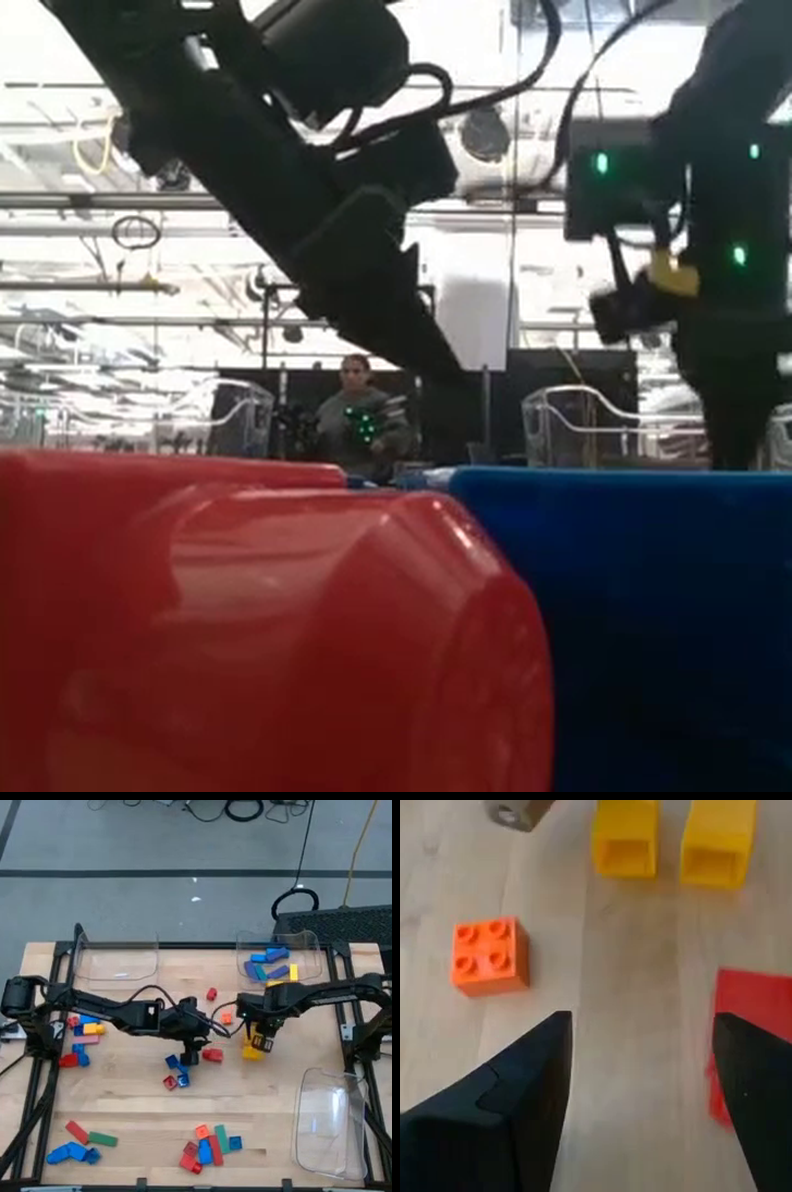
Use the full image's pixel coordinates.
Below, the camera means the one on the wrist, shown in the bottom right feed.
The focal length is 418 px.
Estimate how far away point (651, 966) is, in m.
0.203
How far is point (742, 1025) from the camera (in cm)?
9.6
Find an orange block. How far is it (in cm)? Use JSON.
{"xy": [490, 954], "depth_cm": 19.3}
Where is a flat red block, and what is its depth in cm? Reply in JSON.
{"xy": [764, 1000], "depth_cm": 15.8}
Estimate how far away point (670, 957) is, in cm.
20.4
